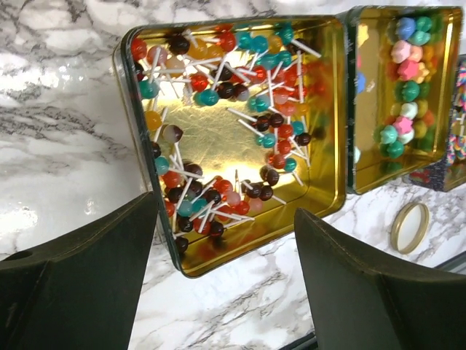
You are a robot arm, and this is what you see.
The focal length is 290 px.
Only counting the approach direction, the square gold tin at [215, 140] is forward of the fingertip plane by 10.2 centimeters.
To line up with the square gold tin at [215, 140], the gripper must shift left.
